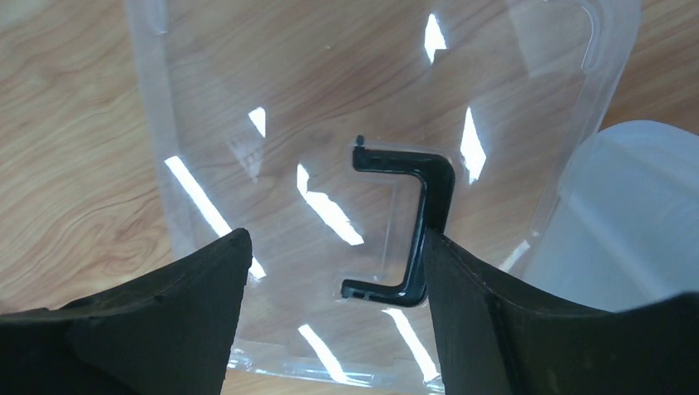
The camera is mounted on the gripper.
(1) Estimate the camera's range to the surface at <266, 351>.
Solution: 233 millimetres
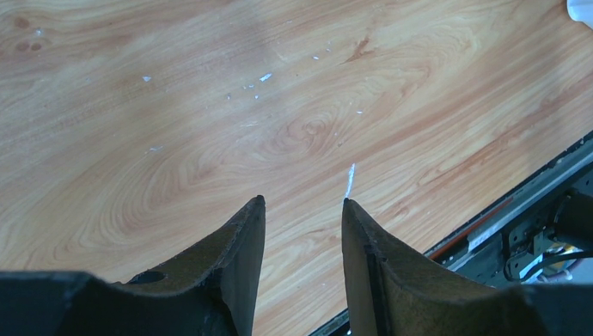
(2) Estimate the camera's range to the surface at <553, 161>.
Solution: 424 millimetres
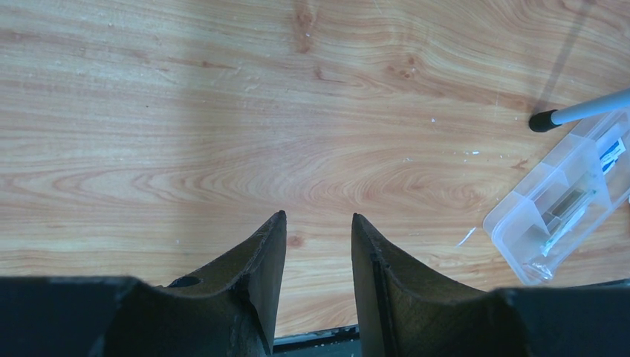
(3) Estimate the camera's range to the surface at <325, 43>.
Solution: 222 millimetres
